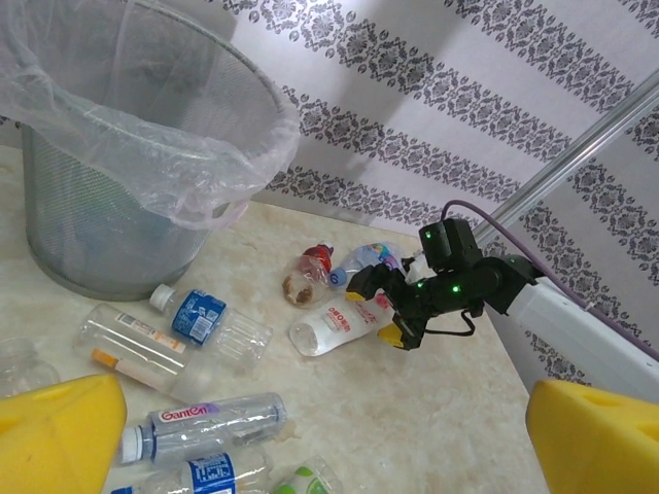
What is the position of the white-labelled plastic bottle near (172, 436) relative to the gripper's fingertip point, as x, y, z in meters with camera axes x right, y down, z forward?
(-0.155, 0.158, 0.320)
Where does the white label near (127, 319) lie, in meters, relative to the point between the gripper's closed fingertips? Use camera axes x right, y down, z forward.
(-0.222, 0.044, 0.363)
